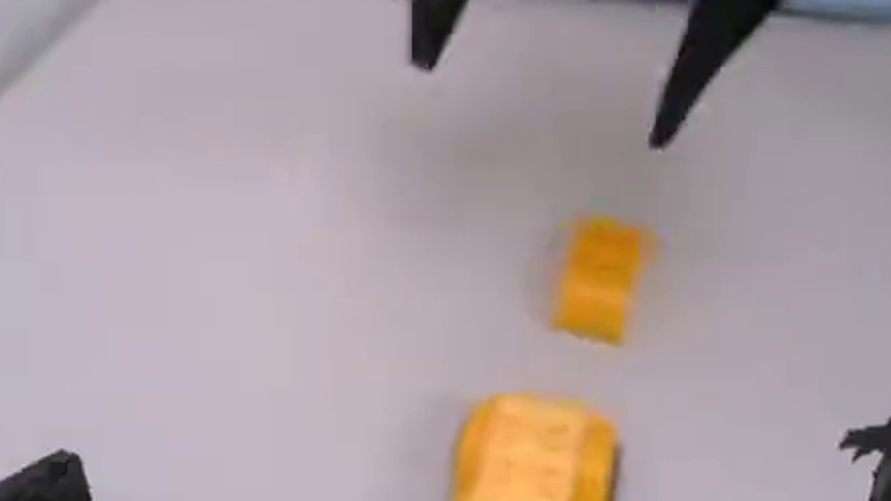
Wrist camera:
Okay, and how long is the yellow-orange lego block located at [607, 252]?
A. 3.0 centimetres
B. 1.7 centimetres
C. 5.3 centimetres
D. 9.5 centimetres
C

Camera-to-yellow-orange lego block located at [607, 252] range?
A. 67.2 centimetres
B. 34.7 centimetres
B

To grasp the yellow-orange lego block located at [607, 252], what opening width is needed?
A. 4.5 centimetres
B. 3.1 centimetres
B

